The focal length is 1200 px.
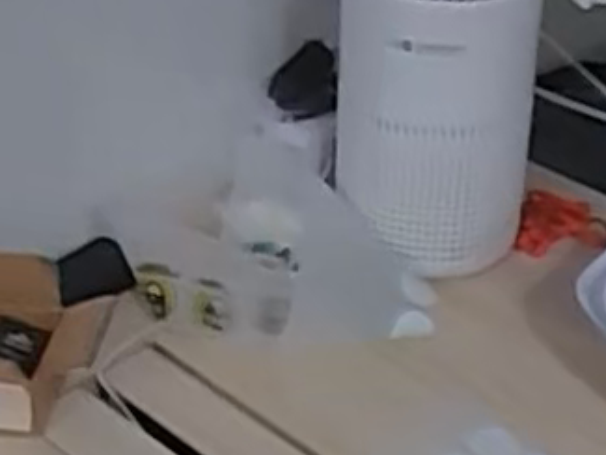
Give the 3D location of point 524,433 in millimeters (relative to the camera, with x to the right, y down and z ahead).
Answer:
(196, 182, 1049)

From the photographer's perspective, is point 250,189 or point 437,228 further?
point 250,189

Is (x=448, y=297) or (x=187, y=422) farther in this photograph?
(x=448, y=297)

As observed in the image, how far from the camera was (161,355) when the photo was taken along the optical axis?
3.706 feet

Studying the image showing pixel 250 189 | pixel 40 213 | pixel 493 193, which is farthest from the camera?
pixel 40 213

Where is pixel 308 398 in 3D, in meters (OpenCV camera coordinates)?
(0.005, 0.155, 1.095)

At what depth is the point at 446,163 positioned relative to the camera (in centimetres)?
117.0

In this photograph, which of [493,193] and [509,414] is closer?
[509,414]

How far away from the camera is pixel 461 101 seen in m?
1.134

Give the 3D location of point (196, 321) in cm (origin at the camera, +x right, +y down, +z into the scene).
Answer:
(-10.0, 8.9, 115.1)

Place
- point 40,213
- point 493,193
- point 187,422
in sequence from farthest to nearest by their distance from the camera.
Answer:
point 40,213 → point 493,193 → point 187,422

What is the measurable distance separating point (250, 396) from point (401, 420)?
0.453ft

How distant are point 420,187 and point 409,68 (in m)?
0.137

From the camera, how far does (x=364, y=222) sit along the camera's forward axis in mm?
1228

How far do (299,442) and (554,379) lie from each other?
24.9 cm

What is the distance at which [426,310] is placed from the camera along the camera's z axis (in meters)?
1.139

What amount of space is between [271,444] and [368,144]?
12.51 inches

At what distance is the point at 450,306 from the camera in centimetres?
117.6

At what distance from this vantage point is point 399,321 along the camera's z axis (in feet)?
3.753

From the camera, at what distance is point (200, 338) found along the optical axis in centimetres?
113.6

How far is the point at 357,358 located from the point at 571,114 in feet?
1.478

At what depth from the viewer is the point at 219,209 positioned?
1295 millimetres

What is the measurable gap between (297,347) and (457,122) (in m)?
0.264
